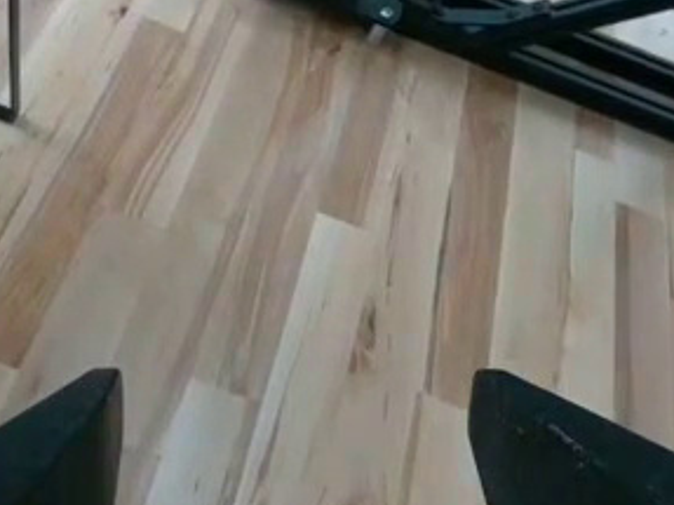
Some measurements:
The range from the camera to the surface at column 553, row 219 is 59cm.
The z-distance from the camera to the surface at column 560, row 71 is 65cm.
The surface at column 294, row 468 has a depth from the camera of 42cm.
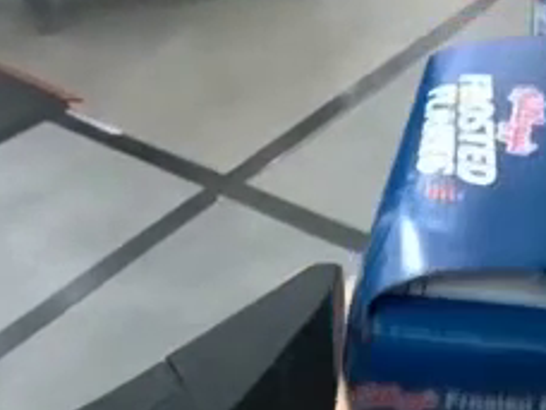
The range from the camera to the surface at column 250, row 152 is 231cm.
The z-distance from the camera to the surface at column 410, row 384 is 9cm.
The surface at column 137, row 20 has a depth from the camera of 324cm.
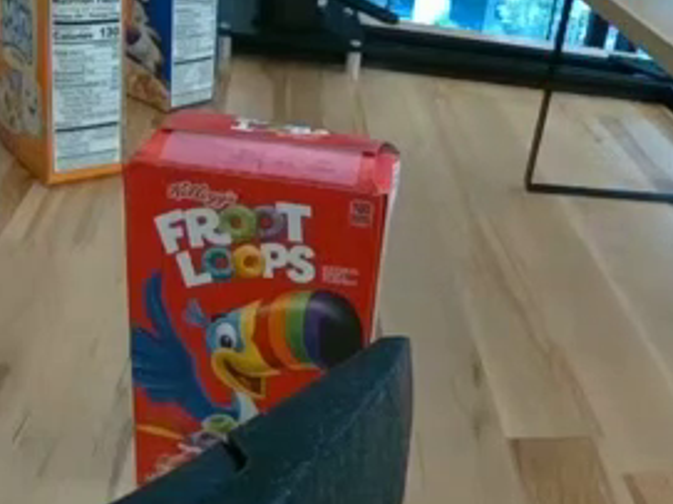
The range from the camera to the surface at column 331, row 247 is 24cm.
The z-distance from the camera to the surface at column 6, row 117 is 50cm.
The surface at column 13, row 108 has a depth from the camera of 49cm.
